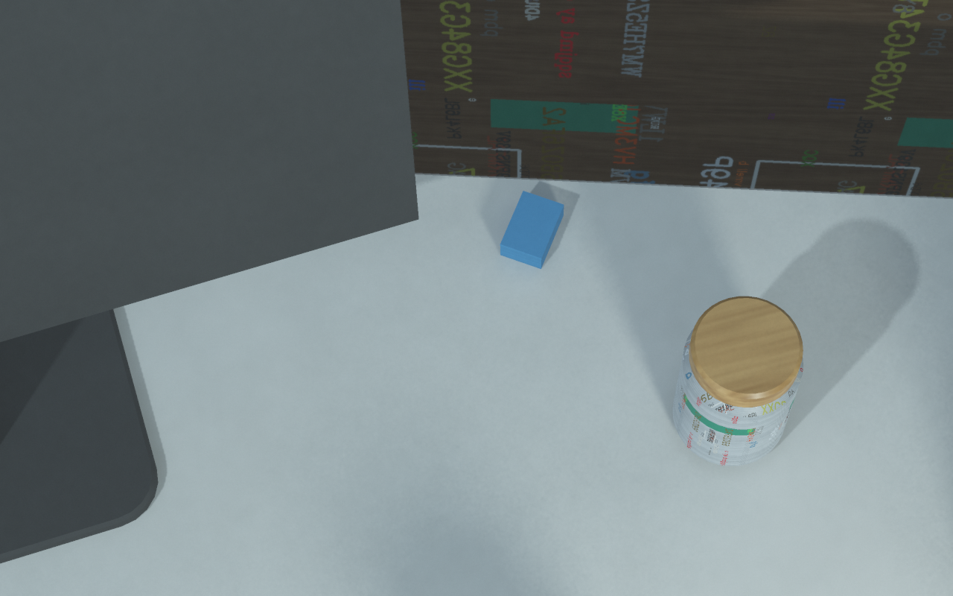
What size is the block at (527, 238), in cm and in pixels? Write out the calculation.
Actual span ≈ 3.8 cm
Endpoints: (518, 261), (544, 198)
Span in the image = sqrt((544 - 518)^2 + (261 - 198)^2) = 68 px
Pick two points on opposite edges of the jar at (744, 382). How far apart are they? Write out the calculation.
Actual span ≈ 5.9 cm
Endpoints: (681, 362), (794, 399)
Span in the image = sqrt((794 - 681)^2 + (399 - 362)^2) = 119 px
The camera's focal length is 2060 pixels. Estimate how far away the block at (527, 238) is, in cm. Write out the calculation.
Distance = focal length * actual span / span in the image = 2060 * 3.8 / 68 = 115.1 cm
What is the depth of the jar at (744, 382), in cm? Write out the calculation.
Distance = focal length * actual span / span in the image = 2060 * 5.9 / 119 = 102.1 cm
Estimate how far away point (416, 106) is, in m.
1.723
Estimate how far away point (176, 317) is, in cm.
113.5
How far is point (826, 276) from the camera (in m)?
1.140
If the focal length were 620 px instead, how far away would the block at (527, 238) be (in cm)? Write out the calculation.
Distance = focal length * actual span / span in the image = 620 * 3.8 / 68 = 34.6 cm
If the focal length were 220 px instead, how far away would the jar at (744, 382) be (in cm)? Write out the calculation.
Distance = focal length * actual span / span in the image = 220 * 5.9 / 119 = 10.9 cm
